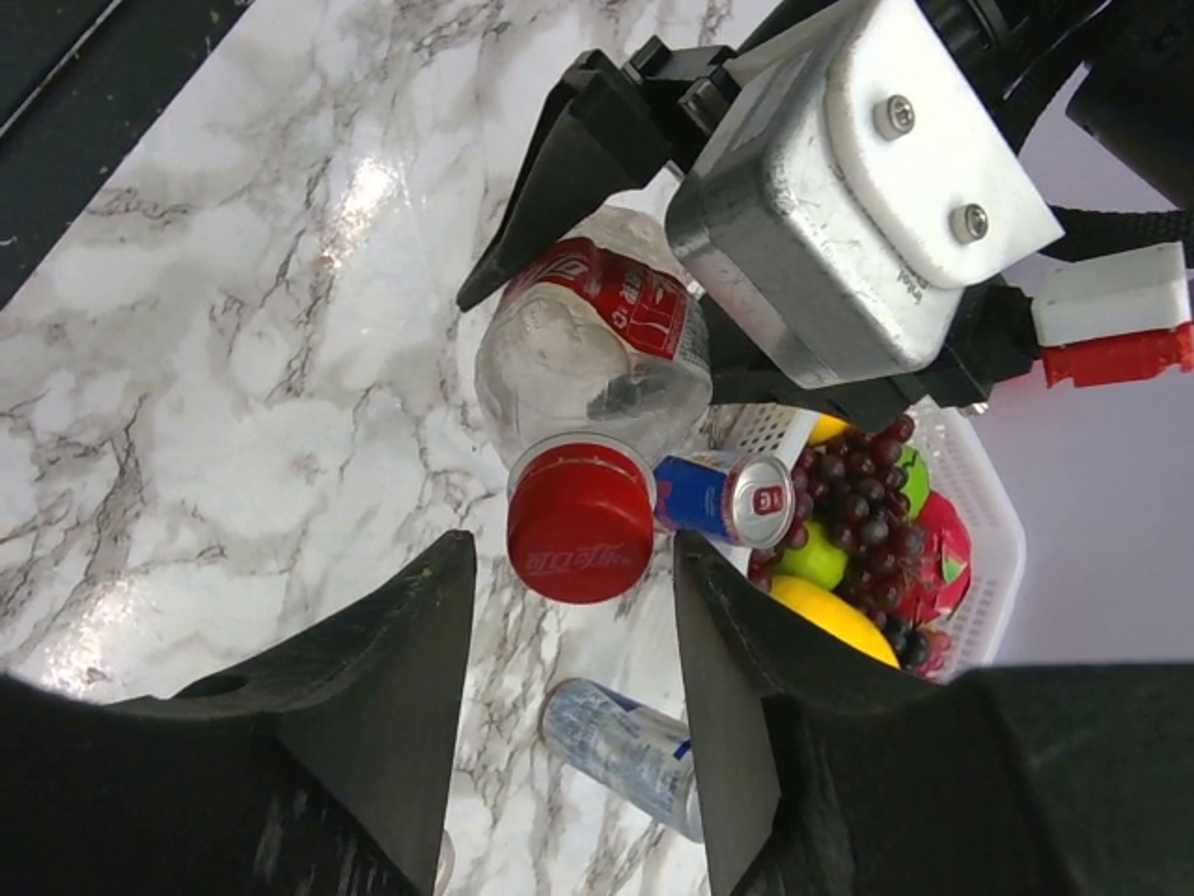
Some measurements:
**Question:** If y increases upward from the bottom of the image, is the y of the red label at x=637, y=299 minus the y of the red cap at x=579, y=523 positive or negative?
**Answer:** Positive.

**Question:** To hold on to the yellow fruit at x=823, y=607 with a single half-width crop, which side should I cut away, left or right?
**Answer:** Left.

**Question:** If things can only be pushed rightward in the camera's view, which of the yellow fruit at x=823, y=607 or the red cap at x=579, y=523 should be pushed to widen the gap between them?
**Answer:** The yellow fruit.

